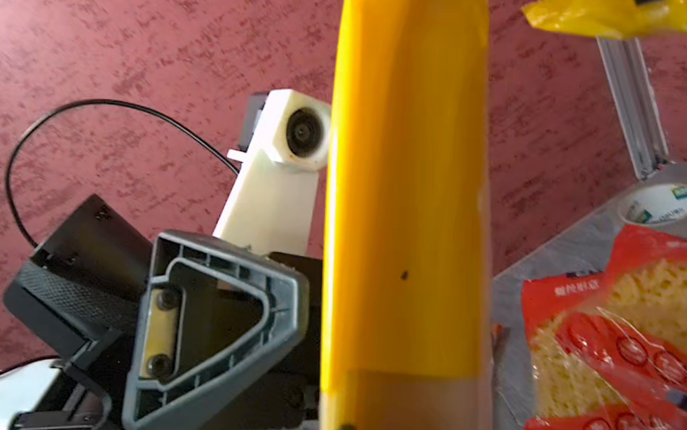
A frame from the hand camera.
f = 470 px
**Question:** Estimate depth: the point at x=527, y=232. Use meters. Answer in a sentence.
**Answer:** The camera sees the point at x=527, y=232 at a depth of 0.755 m.

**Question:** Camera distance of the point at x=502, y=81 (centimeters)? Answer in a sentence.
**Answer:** The camera is separated from the point at x=502, y=81 by 67.9 cm.

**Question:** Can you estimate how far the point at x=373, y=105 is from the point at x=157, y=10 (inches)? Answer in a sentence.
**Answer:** Taking depth into account, the point at x=157, y=10 and the point at x=373, y=105 are 21.6 in apart.

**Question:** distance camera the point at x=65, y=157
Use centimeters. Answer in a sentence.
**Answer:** In camera coordinates, the point at x=65, y=157 has a depth of 55.1 cm.

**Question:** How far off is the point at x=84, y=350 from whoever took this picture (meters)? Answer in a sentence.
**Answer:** The point at x=84, y=350 sits 0.248 m from the camera.

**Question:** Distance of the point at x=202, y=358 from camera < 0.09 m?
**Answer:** no

